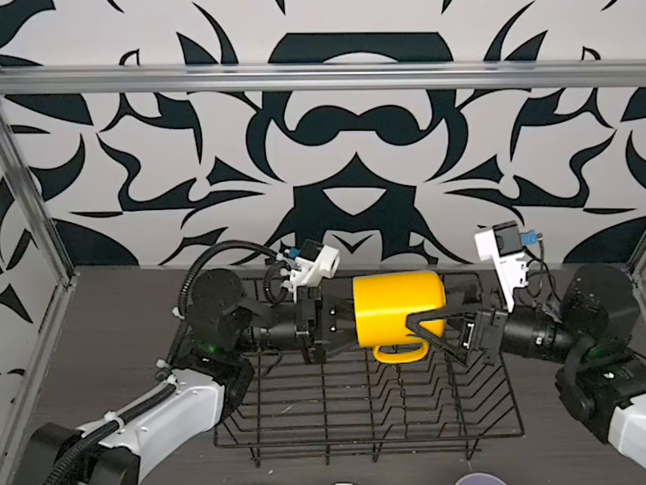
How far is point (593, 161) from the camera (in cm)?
109.9
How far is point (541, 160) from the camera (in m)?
1.098
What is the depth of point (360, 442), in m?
0.971
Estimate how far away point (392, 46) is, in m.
0.946
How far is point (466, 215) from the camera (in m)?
1.187
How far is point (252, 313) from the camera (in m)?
0.650
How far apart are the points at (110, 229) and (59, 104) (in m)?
0.263
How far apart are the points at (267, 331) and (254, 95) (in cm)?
49.1
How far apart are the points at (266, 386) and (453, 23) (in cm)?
63.7
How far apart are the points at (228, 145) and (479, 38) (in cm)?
44.8
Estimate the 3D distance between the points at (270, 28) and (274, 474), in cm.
68.3
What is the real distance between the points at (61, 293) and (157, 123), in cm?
44.9
